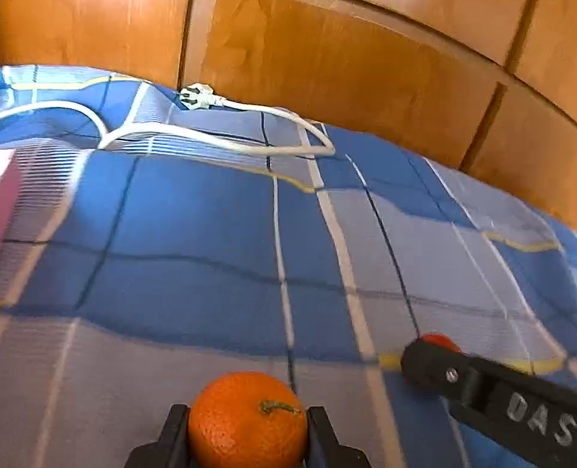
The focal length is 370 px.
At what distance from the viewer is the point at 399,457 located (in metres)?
0.125

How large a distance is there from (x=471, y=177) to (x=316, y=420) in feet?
1.506

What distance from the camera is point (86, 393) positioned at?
0.110m

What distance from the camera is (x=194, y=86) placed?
0.377 m

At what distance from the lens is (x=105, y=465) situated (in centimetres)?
9.1

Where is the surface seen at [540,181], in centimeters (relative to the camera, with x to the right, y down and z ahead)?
(42.4, -11.3, 51.9)

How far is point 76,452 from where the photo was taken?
0.091m

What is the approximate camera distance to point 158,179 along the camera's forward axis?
228 millimetres

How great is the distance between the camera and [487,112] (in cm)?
44.7

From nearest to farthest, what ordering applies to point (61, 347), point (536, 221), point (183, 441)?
point (183, 441) < point (61, 347) < point (536, 221)

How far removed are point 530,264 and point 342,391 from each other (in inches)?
11.32

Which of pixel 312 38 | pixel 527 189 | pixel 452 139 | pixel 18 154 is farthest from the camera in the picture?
pixel 527 189

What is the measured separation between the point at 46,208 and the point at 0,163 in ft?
0.139

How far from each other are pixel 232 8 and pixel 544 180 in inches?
20.84

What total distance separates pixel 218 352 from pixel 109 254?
79 mm

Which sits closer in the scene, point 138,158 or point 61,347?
point 61,347

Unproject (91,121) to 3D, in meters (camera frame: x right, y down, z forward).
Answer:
(-0.178, -0.116, 0.304)

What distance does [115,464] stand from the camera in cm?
9.2

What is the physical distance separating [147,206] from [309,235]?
0.101 meters

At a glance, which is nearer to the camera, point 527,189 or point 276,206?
point 276,206

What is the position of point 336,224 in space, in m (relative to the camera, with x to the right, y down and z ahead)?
(0.033, -0.007, 0.255)

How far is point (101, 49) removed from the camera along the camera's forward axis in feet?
1.122

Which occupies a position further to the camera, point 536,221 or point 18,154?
point 536,221
